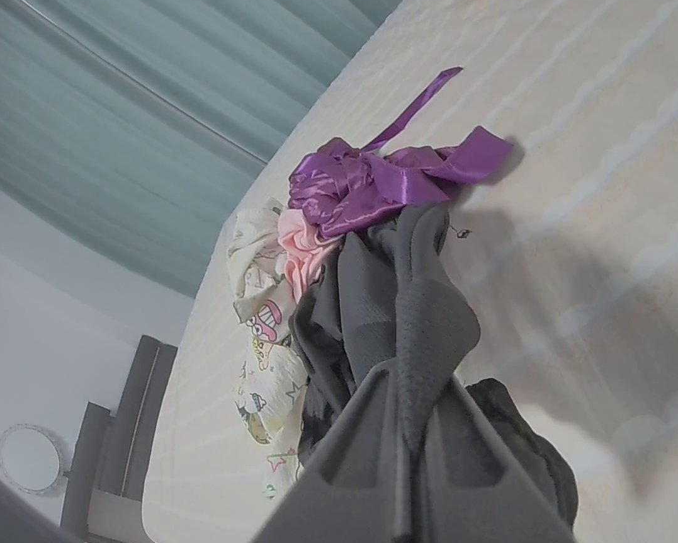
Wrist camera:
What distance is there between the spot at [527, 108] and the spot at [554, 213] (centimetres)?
12.7 cm.
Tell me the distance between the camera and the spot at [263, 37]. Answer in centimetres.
129.4 cm.
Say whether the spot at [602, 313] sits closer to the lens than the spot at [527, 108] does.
Yes.
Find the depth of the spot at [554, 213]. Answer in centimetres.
20.1 cm.
